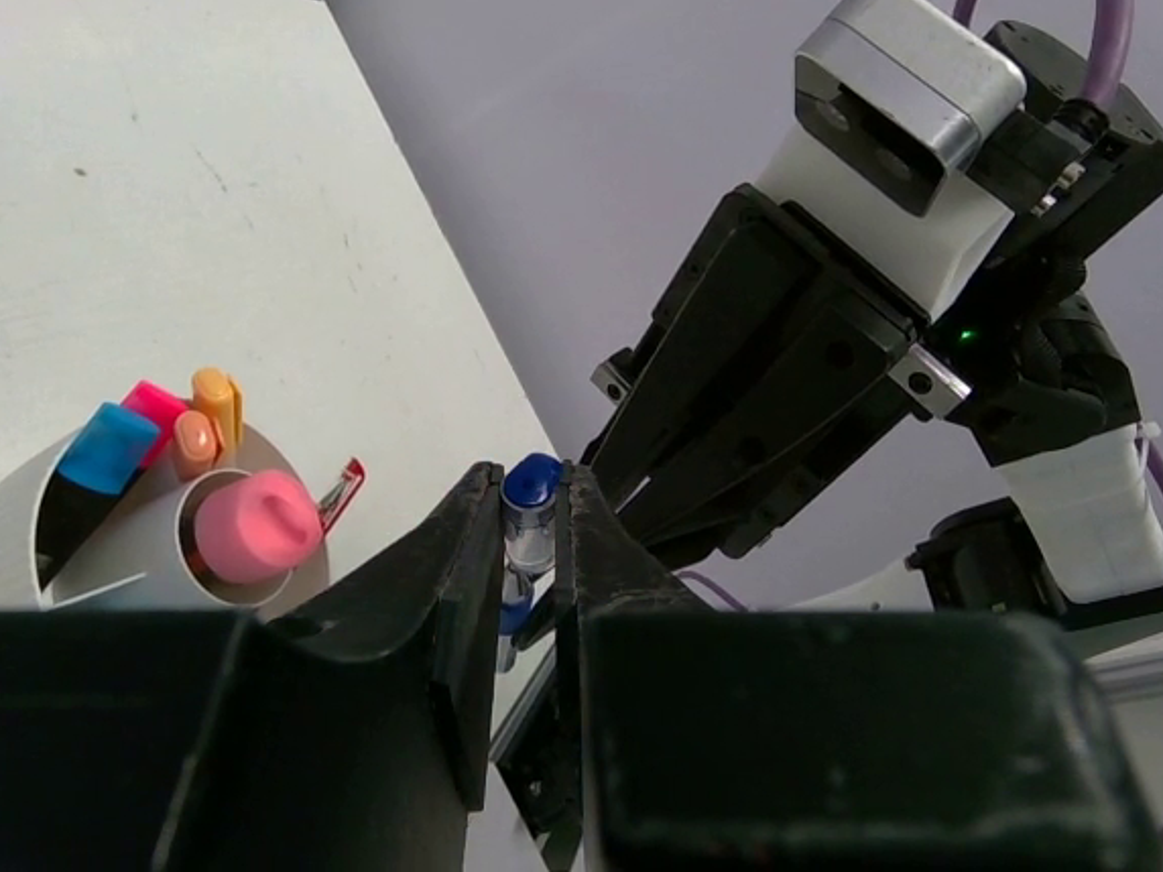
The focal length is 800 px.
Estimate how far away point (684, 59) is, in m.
0.780
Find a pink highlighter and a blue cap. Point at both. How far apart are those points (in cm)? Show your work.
Pink highlighter: pixel (257, 527), depth ~ 31.7 cm
Blue cap: pixel (112, 446), depth ~ 32.3 cm
Difference across the image ~ 6.9 cm
Depth difference = 32.3 - 31.7 = 0.6 cm
Total distance = sqrt(difference across the image**2 + depth difference**2) = sqrt(6.9**2 + 0.6**2) = 6.9 cm
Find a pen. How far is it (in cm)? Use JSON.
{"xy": [216, 395], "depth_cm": 35.9}
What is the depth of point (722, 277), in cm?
20.2
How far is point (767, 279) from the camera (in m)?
0.197
